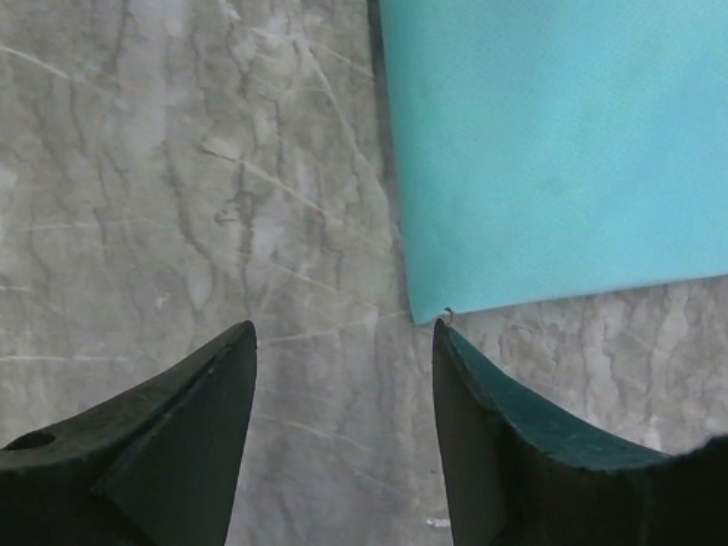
Input: Estimate how far from the lens the surface at (x=489, y=291) is. Answer in inches.
Output: 6.8 inches.
Input: Range to the surface at (x=471, y=239) (inches)?
Output: 6.7 inches.
Input: Please report the distance between the lens and the surface at (x=6, y=387). Answer in inches.
Output: 7.2 inches.
Input: What's the depth of the surface at (x=68, y=295) in this frame (inches)?
Output: 7.0 inches.
Input: In this picture, how far from the camera is the surface at (x=307, y=24) (inches)?
Output: 6.5 inches.
Input: So how far away from us is the surface at (x=155, y=343) in this picture (inches)?
Output: 7.2 inches.
Input: Please report the distance between the lens and the surface at (x=542, y=70). Answer in inches.
Output: 6.4 inches.
